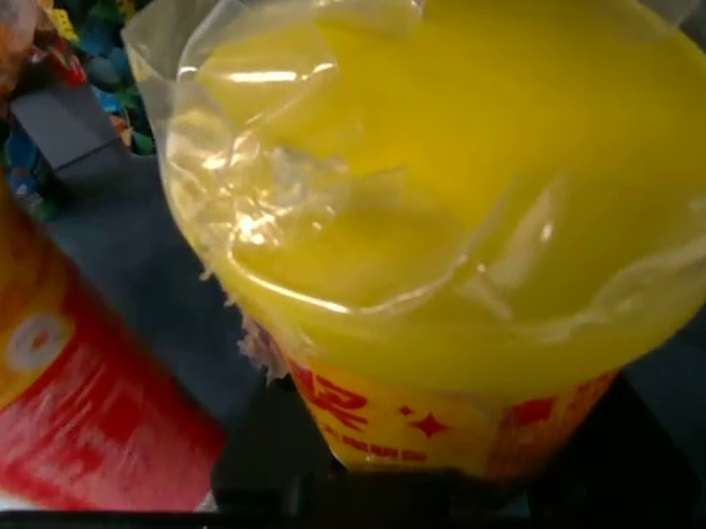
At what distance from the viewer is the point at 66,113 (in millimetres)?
570

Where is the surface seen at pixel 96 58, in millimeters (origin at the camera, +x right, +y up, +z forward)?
(-206, 167, 408)

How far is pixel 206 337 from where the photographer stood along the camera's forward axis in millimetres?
331

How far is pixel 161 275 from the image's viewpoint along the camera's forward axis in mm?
375

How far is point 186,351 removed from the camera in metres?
0.325

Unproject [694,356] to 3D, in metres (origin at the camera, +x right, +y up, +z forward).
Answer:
(0.199, -0.054, 0.271)

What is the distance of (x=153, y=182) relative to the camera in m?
0.454

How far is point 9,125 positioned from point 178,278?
191 millimetres

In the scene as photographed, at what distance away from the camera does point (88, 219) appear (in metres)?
0.430

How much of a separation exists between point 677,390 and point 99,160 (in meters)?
0.513

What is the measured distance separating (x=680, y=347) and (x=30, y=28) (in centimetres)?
71.2

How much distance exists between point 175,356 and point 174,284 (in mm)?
65

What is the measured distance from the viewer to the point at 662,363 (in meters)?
0.270

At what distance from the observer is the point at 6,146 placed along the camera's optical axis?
40.3 centimetres

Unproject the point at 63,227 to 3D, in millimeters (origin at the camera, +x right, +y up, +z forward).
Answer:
(-243, 32, 428)

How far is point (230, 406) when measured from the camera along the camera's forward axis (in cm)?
29.3

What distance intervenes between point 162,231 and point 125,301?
0.232 feet
